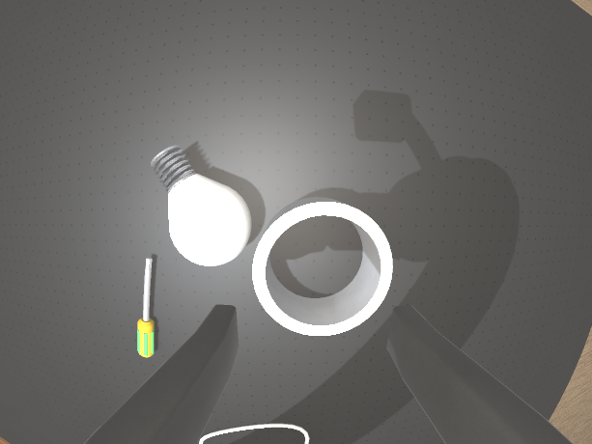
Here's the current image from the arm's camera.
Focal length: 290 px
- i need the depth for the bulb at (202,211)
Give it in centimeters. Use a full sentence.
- The range from the camera to the bulb at (202,211) is 16.6 cm.
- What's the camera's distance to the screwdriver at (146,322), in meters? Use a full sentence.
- In camera coordinates, the screwdriver at (146,322) has a depth of 0.221 m.
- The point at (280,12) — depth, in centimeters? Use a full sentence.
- The distance between the lens and the point at (280,12) is 19.8 cm.
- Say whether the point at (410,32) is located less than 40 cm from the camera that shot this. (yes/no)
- Yes
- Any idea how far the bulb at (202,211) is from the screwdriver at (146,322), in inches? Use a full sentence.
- The bulb at (202,211) and the screwdriver at (146,322) are 5.3 in apart.
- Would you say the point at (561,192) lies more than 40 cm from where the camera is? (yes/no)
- No
